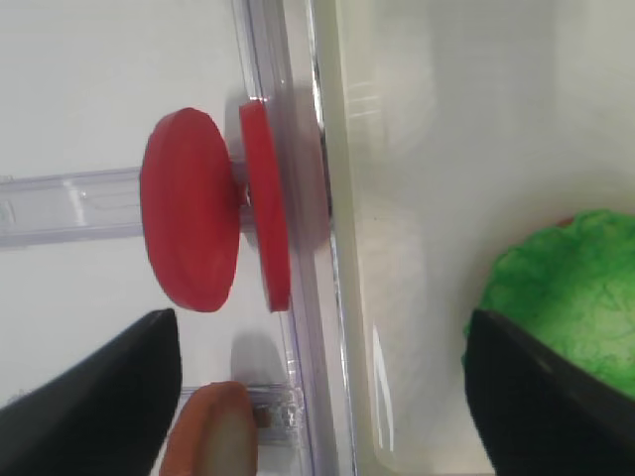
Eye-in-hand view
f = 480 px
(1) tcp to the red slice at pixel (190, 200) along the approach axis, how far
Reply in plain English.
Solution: 6.6 centimetres along the approach axis.
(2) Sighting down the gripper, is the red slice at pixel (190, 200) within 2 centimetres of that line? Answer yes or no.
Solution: no
